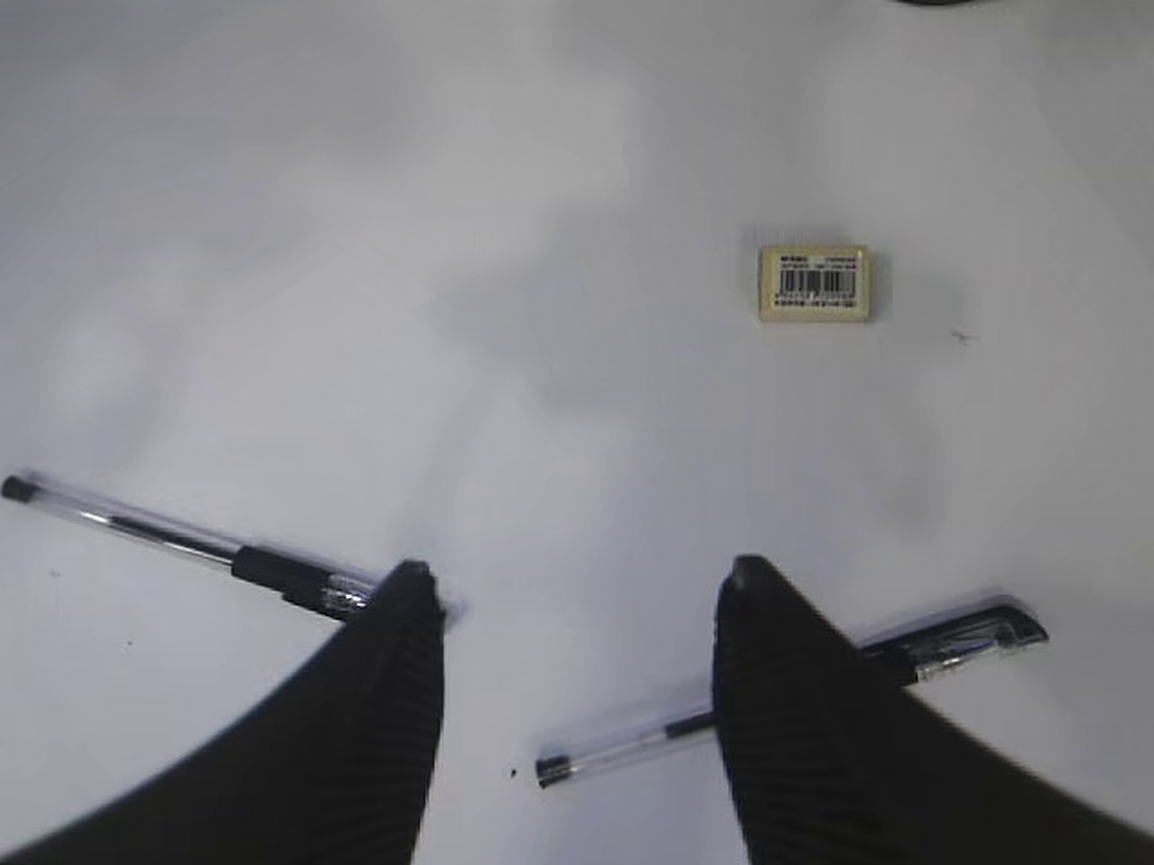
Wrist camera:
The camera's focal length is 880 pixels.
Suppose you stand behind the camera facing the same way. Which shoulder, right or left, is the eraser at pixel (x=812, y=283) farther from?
Left.
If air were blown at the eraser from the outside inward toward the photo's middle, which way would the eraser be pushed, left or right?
Left.
